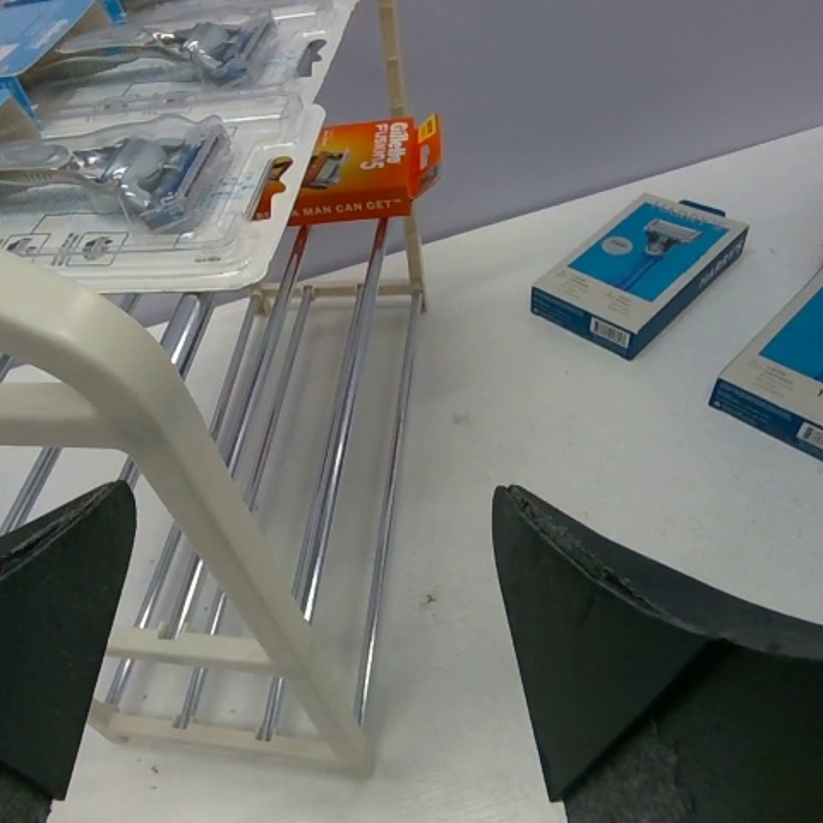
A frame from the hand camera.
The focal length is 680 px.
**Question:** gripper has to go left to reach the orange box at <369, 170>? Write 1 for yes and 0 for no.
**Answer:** 0

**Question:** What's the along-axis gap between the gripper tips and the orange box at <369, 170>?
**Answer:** Approximately 35.6 centimeters

